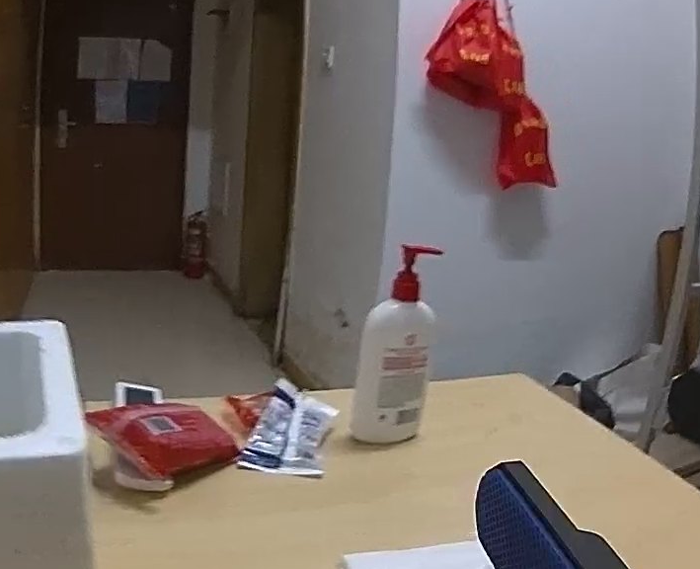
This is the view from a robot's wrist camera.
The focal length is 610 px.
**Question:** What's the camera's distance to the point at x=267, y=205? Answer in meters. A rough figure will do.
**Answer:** 3.21 m.

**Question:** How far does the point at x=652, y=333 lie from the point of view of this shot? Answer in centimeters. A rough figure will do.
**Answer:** 251 cm.

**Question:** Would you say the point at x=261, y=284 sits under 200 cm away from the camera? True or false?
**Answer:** False.

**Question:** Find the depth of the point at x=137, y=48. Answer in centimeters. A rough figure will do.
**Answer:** 377 cm.

